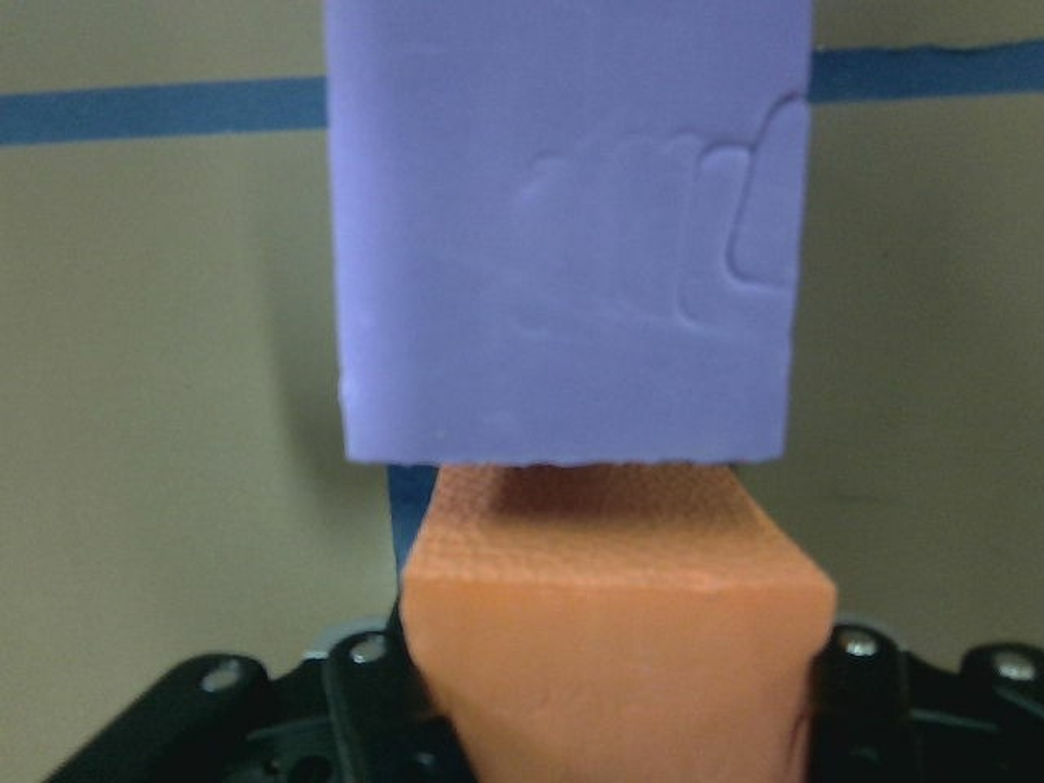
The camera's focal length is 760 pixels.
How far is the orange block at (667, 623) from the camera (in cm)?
10.3
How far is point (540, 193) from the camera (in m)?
0.095
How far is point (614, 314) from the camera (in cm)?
9.8
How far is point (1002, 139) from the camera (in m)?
0.151
